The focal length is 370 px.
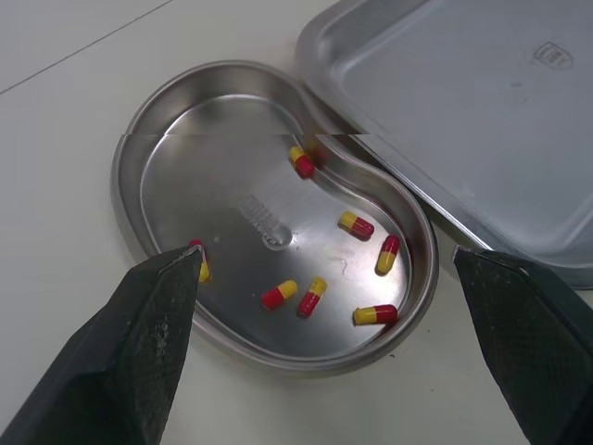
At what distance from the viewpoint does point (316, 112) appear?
20.3cm

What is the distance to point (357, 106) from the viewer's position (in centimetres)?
19.7

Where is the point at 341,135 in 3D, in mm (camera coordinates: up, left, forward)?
(46, -23, 194)

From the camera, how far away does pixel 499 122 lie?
0.678ft

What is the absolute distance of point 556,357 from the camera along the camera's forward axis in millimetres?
62

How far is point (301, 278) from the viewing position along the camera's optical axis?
0.586 feet

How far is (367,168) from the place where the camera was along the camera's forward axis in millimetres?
187

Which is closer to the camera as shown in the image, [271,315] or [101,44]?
[271,315]

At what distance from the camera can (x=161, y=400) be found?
0.228 feet

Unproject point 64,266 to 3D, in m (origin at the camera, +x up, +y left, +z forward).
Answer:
(-0.022, 0.118, 0.183)

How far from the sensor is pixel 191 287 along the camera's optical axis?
9.0 cm

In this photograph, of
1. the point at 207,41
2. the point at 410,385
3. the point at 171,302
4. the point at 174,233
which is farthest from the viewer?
the point at 207,41

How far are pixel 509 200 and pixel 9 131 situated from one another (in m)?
0.29

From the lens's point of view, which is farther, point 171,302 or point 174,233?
point 174,233

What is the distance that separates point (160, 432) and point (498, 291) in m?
0.08

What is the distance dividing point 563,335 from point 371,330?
108 mm

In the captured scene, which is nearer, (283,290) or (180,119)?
(283,290)

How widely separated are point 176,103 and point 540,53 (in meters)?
0.23

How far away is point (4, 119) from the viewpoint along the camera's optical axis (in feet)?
0.73

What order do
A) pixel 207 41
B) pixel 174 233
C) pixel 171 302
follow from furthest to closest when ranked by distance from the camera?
pixel 207 41 > pixel 174 233 > pixel 171 302

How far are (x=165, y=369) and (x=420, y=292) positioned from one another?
11.8 cm

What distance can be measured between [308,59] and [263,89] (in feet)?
0.10

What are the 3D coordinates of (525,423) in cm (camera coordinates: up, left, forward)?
(-3.9, -4.5, 7.0)
